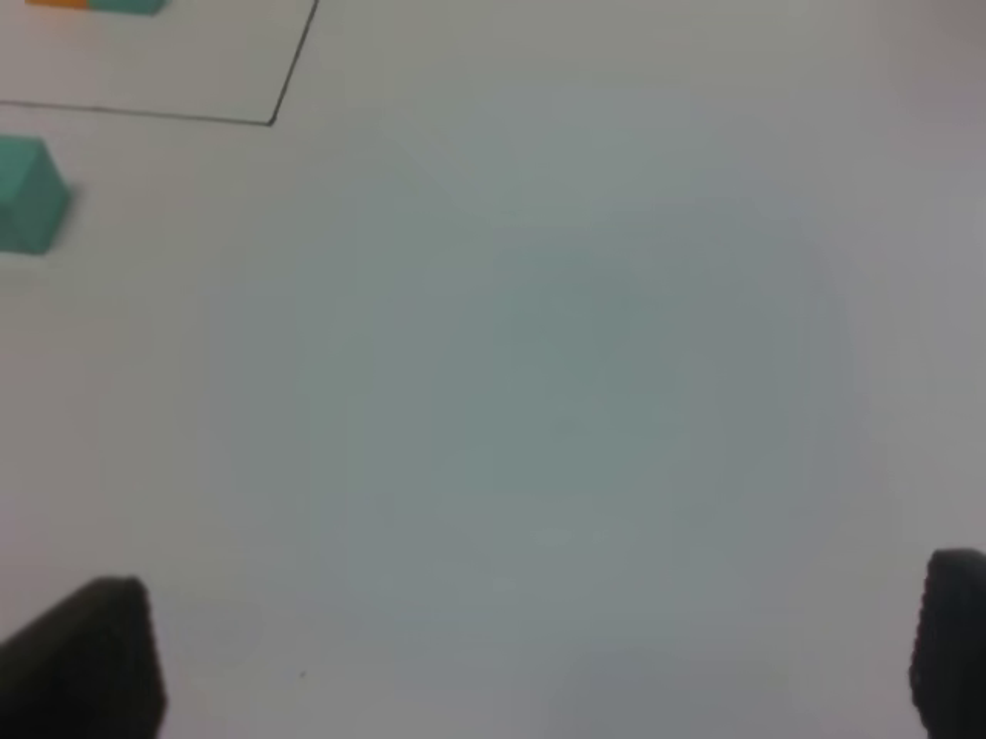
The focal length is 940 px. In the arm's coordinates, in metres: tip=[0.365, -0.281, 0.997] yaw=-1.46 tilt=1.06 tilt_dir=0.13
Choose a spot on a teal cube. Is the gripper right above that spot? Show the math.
Teal cube: pixel (33, 188)
Where the gripper would land: below the picture
Offset right in the picture ≈ -0.216 m
Offset up in the picture ≈ 0.299 m
Picture right, in the arm's axes = (cos(yaw), sin(yaw)) = (cos(-1.46), sin(-1.46)) = (0.111, -0.994)
Picture up, in the arm's axes = (-sin(yaw), cos(yaw)) = (0.994, 0.111)
Move = offset right · picture right + offset up · picture up = -0.216 · (0.111, -0.994) + 0.299 · (0.994, 0.111) = (0.273, 0.248) m
New position = tip + move = (0.365, -0.281) + (0.273, 0.248) = (0.638, -0.033) m
Distance to move = √(0.273² + 0.248²) = 0.369 m
Lined up (within 0.02 m)? 0.369 ≥ 0.02, so no
